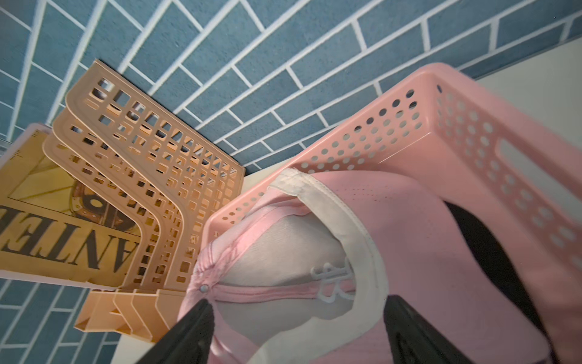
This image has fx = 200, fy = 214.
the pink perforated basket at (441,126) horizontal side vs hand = right
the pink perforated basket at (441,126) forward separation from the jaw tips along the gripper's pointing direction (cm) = 17.8
